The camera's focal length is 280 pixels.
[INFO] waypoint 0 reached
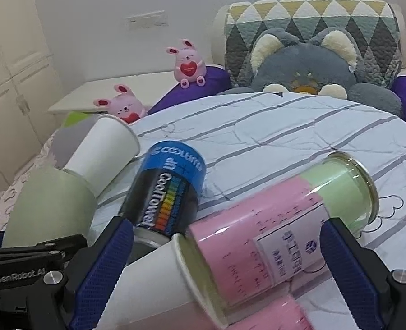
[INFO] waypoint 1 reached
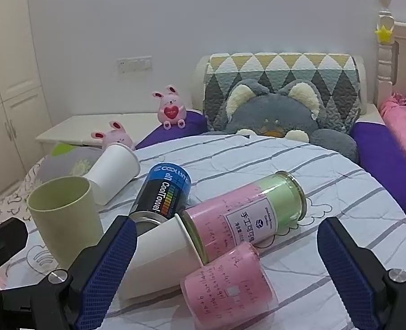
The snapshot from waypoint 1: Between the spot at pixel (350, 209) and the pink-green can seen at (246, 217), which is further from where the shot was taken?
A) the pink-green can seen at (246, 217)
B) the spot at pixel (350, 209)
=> B
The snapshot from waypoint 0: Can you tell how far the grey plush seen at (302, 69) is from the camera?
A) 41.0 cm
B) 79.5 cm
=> B
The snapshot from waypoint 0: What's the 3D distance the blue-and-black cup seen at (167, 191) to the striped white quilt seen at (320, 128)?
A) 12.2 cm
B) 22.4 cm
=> B
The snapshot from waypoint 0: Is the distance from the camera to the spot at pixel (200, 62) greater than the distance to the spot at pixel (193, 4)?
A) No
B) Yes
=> A
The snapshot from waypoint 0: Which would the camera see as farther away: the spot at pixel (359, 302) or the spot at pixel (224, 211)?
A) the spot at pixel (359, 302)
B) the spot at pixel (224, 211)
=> B
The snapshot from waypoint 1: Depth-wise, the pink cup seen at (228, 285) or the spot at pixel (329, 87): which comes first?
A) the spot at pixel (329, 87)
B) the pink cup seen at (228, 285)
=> B
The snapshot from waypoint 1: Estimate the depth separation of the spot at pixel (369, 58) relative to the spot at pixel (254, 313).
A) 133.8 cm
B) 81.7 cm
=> B
